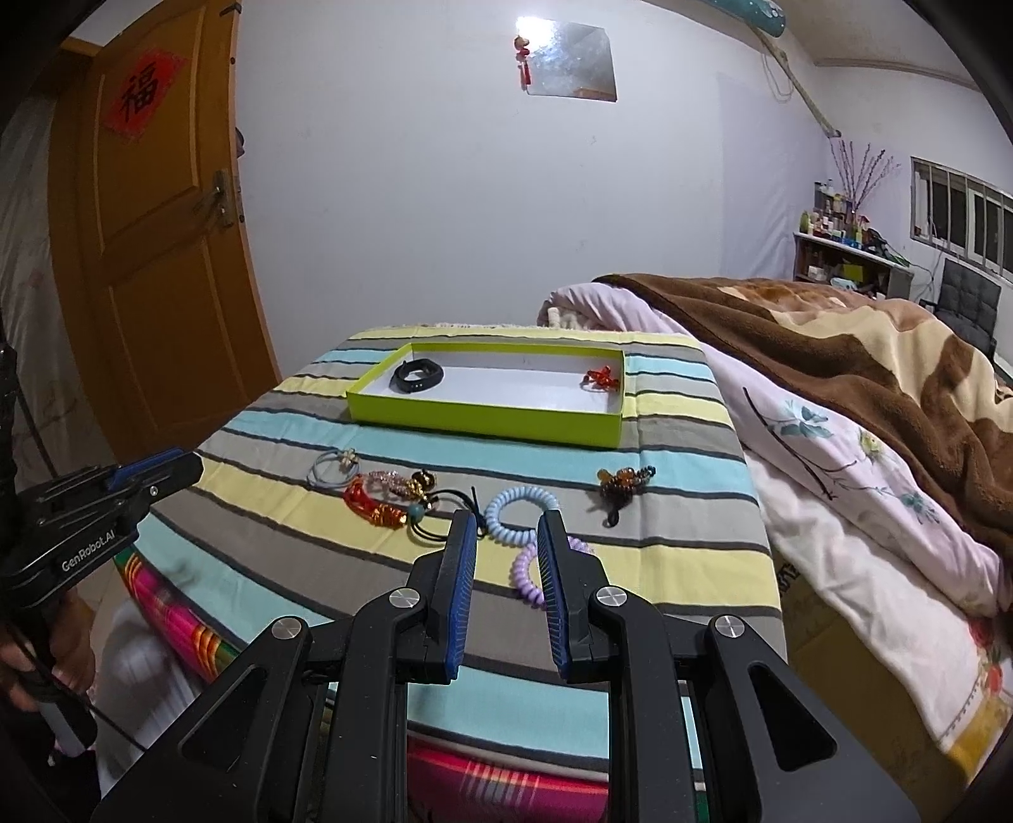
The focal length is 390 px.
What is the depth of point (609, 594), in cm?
7.7
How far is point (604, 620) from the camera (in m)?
0.072
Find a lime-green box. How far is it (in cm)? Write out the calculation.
Location: (497, 390)
Edge pixels: (361, 377), (622, 398)
Span in pixels = sqrt((622 - 361)**2 + (398 - 377)**2) = 262 px
Real span ~ 29.0 cm
Depth = focal length * real span / span in pixels = 390 * 29.0 / 262 = 43.2 cm
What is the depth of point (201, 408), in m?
1.079
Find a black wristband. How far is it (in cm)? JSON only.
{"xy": [430, 370], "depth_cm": 46.5}
